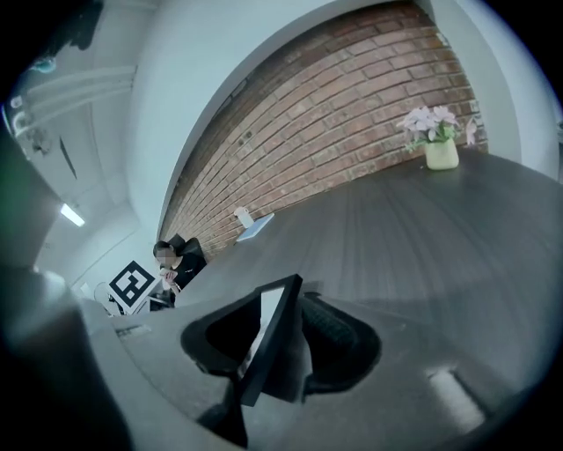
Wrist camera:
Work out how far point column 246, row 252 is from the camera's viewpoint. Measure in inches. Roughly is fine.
18 inches
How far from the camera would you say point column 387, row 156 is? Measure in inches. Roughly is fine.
16 inches
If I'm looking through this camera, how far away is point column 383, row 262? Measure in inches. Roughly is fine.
6 inches
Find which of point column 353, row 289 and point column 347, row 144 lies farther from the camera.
point column 347, row 144
